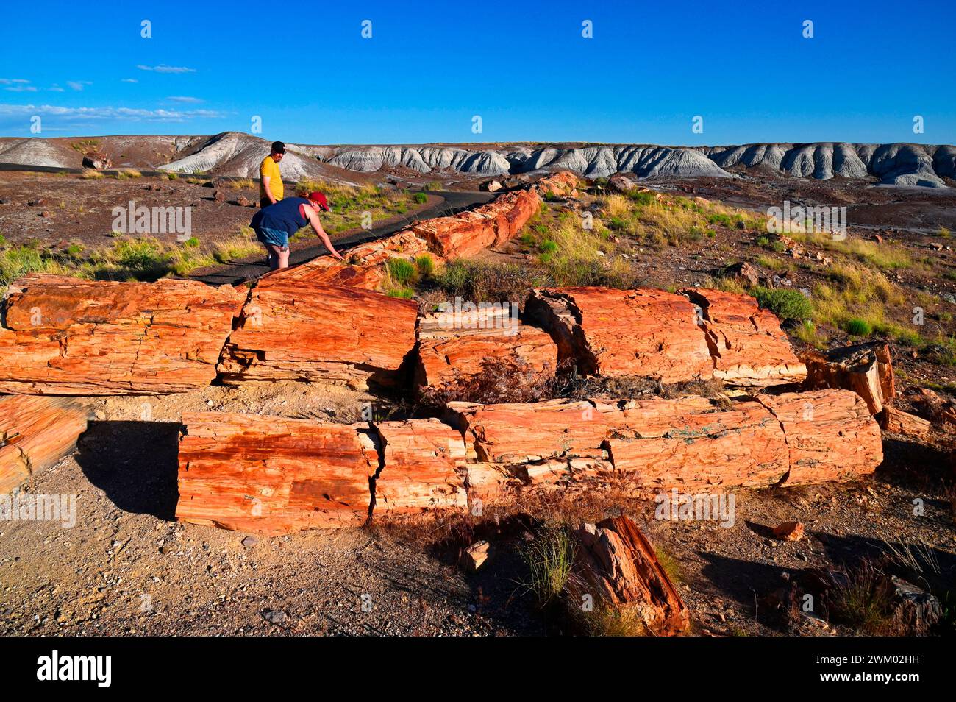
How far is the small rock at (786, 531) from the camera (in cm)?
450.0
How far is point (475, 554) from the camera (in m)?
3.91
